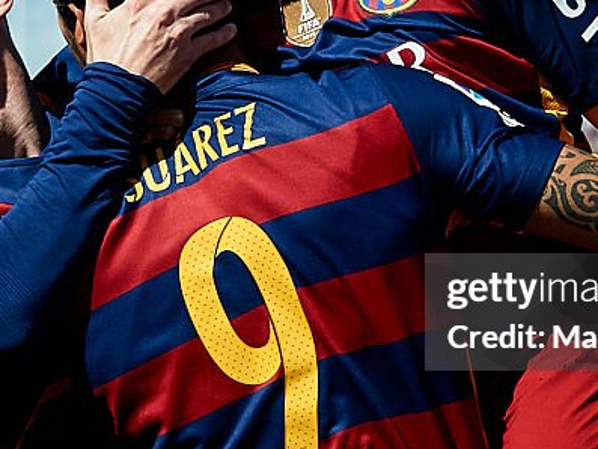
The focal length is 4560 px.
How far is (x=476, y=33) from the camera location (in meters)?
9.13

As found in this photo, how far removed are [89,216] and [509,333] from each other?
0.88m

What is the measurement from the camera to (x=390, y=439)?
26.5ft

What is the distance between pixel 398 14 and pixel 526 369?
0.93 m

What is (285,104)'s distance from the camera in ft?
27.0

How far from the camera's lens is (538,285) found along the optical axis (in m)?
8.58

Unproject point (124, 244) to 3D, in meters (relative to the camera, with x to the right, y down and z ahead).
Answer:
(-0.32, 0.04, 8.30)

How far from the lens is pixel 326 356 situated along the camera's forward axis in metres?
8.05

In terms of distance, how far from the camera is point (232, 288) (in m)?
8.11

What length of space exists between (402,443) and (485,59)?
1.28 metres

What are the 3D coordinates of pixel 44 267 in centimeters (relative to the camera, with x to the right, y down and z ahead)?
(-46, 8, 820)

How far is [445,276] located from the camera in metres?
8.29

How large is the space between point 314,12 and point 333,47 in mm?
355

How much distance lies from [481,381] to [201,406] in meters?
0.72

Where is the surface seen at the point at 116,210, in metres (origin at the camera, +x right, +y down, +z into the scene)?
(-0.33, -0.03, 8.33)

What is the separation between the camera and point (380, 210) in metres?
8.06

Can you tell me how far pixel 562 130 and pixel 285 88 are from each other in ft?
3.76

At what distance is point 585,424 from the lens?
27.7 feet
